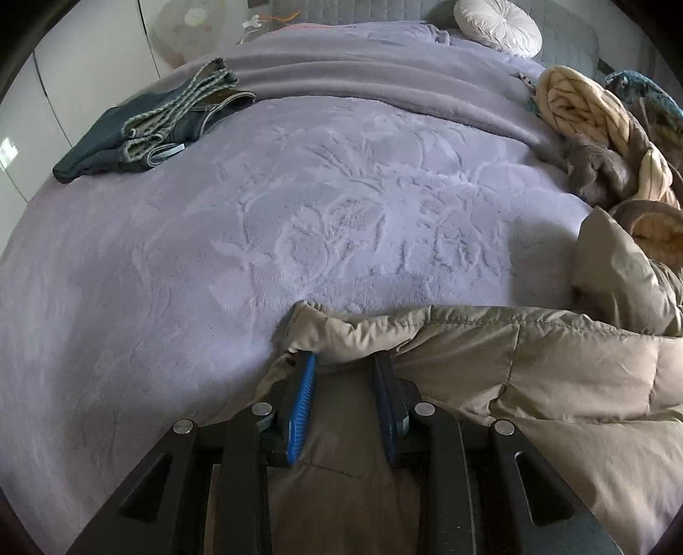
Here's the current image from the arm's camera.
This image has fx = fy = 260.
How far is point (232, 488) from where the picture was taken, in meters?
I'd estimate 0.042 m.
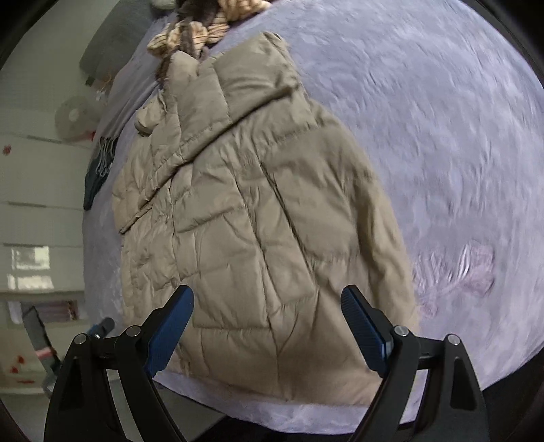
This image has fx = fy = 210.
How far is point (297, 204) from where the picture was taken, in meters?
I'd estimate 0.180 m.
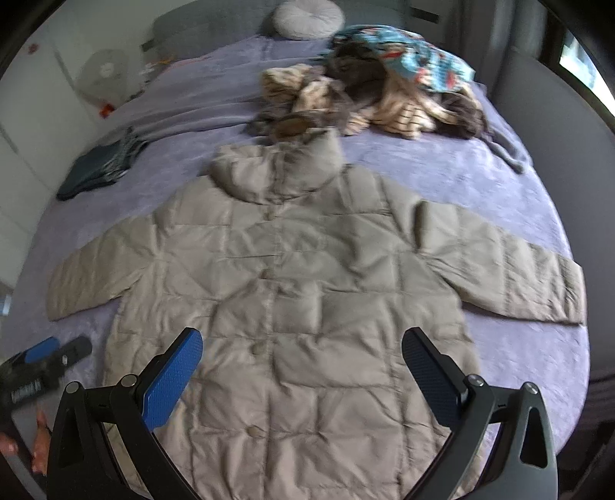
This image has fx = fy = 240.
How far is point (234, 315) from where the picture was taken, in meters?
I'd estimate 0.288 m.
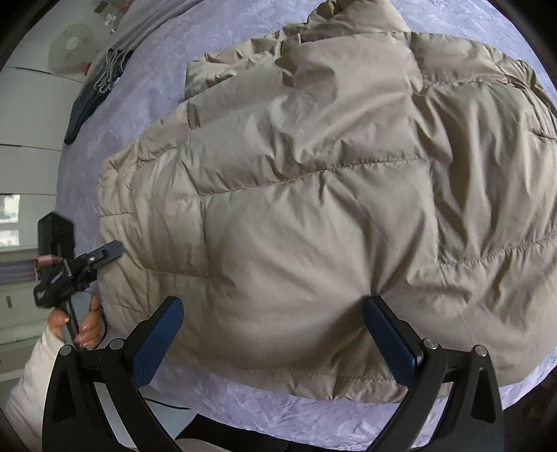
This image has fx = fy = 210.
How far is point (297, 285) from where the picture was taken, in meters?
I'd estimate 0.095 m.
